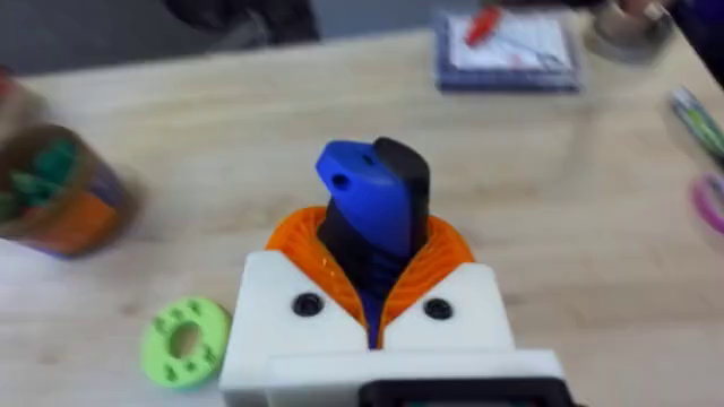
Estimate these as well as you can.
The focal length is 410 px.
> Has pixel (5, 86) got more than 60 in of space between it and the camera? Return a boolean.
False
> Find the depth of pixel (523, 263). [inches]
~17.9 in.
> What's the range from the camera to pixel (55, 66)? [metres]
~2.119 m.
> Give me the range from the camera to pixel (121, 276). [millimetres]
~485 mm.
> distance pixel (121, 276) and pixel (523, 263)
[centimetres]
~46.1 cm.
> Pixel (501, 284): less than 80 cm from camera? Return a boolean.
True
